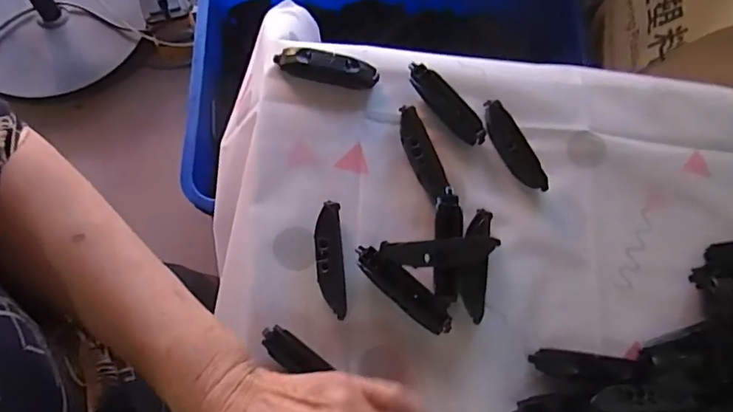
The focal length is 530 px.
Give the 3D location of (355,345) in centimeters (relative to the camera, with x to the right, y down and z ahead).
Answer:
(-0.7, 9.8, 36.9)

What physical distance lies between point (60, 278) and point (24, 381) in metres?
0.068

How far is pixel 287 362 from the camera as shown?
33.9 cm

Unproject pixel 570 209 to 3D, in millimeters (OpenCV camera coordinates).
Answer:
(159, 3, 412)

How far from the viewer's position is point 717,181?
43.1 cm

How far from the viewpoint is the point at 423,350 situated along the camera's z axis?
37.2 cm

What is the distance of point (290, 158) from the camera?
40.4 cm

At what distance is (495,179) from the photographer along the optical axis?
414 mm

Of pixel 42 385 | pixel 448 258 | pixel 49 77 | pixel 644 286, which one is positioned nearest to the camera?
pixel 42 385

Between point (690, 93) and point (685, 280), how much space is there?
0.169 metres

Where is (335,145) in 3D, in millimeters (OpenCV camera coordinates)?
(-24, -47, 410)

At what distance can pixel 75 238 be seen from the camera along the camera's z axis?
305 mm

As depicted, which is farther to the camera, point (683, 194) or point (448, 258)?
point (683, 194)

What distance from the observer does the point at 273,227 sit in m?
0.387

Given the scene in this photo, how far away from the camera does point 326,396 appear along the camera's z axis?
0.293m

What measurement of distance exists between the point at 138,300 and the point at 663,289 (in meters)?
0.370

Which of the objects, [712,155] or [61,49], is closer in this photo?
[712,155]

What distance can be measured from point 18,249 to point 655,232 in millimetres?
440

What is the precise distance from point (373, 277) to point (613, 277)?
0.610ft

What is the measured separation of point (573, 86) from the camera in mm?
447

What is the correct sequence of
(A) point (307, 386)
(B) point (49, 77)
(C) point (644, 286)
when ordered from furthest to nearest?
(B) point (49, 77) → (C) point (644, 286) → (A) point (307, 386)

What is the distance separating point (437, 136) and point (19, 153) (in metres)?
0.279

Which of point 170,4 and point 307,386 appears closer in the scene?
point 307,386
